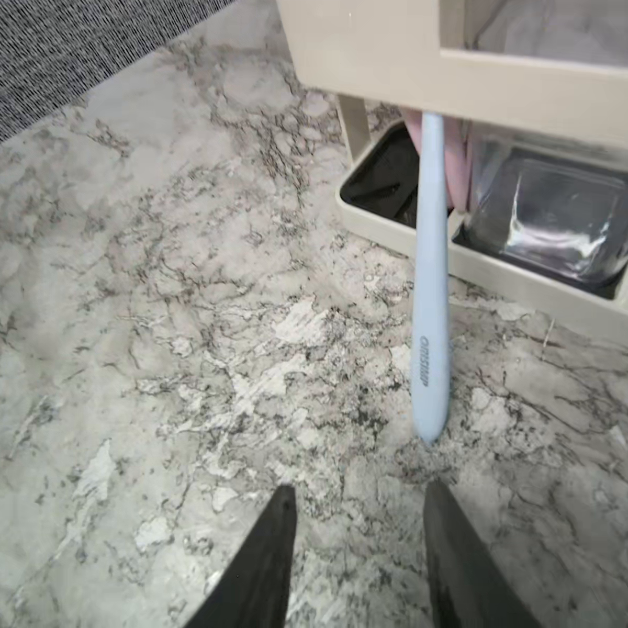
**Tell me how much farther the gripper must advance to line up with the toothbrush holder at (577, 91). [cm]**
roughly 3.7 centimeters

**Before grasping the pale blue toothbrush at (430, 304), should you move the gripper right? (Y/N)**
Y

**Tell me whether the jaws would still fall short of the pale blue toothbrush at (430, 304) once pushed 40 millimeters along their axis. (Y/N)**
Y

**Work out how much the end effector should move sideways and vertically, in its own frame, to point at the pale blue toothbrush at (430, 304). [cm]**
right by 2.4 centimeters; up by 3.2 centimeters

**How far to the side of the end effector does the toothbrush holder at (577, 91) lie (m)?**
right by 0.052 meters

